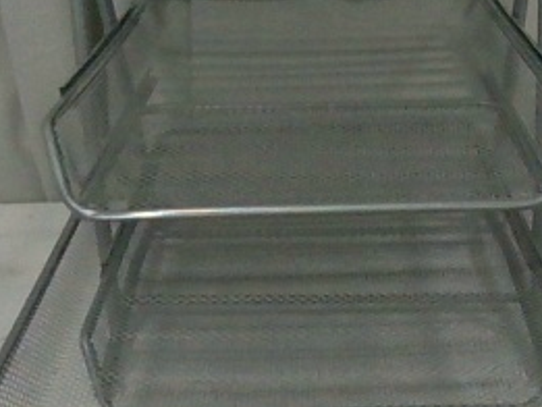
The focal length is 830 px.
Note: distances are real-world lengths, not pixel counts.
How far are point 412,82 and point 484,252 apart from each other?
0.507 feet

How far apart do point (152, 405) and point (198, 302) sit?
108mm

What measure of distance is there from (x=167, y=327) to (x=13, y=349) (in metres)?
0.215

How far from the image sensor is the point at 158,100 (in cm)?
68.8

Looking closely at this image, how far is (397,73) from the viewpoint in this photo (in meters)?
0.688

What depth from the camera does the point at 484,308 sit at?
0.577 metres

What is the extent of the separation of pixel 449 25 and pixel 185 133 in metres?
0.230

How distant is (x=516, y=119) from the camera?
516mm

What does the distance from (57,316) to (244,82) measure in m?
0.325

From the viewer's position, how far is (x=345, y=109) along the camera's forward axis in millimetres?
705

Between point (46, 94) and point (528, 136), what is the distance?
0.395 metres

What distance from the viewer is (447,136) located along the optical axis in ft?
2.251

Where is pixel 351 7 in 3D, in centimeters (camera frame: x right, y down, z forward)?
(6.4, -15.3, 66.3)

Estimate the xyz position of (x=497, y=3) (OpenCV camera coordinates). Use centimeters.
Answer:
(17.3, -15.2, 63.7)

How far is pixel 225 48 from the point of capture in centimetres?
68.1

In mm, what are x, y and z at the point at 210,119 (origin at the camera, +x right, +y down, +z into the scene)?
(-50, -70, 708)

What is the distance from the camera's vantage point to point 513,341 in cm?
54.3

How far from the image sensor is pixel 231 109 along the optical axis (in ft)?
2.317
